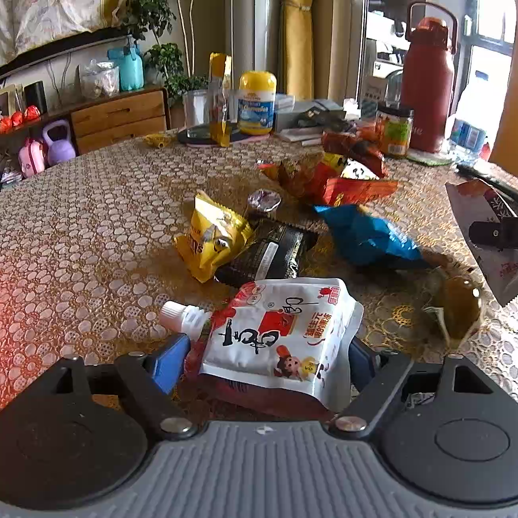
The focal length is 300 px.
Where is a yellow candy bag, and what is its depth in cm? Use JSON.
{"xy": [219, 234], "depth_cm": 20.6}
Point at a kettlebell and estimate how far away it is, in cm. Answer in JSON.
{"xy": [59, 150], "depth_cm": 115.8}
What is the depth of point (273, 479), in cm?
4.6
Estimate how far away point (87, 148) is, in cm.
123.0
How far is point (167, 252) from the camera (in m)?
0.234
